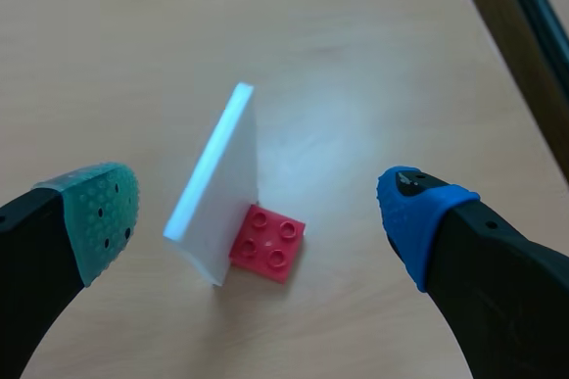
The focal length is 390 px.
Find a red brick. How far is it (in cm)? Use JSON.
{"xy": [269, 244], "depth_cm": 20.7}
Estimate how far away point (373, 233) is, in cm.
22.4
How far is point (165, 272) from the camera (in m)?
0.213
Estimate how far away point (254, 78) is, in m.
0.267
